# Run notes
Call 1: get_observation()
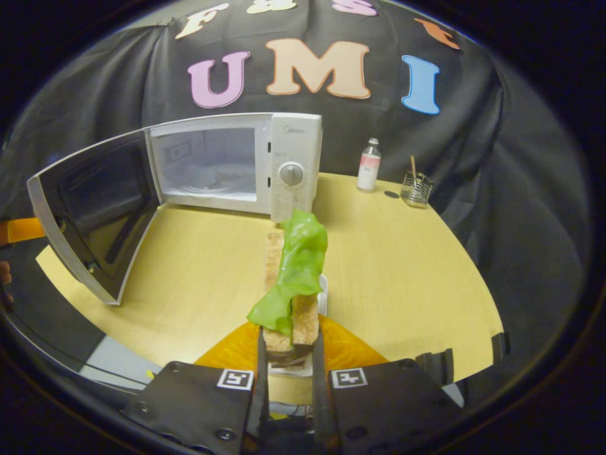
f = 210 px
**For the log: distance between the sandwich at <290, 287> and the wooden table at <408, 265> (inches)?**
roughly 13.2 in

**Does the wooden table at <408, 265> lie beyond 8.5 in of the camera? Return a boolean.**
true

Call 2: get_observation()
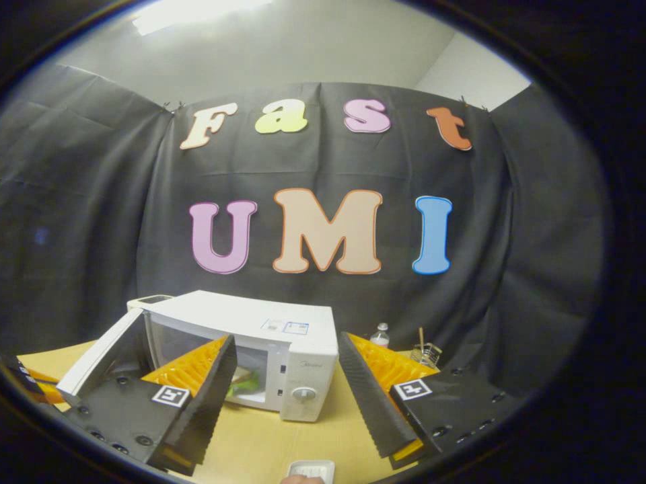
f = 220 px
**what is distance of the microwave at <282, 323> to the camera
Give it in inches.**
The camera is 16.8 in from the microwave at <282, 323>.

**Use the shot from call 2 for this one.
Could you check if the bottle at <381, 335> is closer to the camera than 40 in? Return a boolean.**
true

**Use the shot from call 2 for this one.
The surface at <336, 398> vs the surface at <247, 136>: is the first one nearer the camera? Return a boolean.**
true

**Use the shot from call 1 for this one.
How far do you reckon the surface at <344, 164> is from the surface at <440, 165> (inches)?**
They're about 16.1 in apart.

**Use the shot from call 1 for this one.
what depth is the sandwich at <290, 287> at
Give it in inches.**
Somewhere near 4.5 in.

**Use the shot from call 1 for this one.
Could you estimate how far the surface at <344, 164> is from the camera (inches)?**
The depth is 28.5 in.

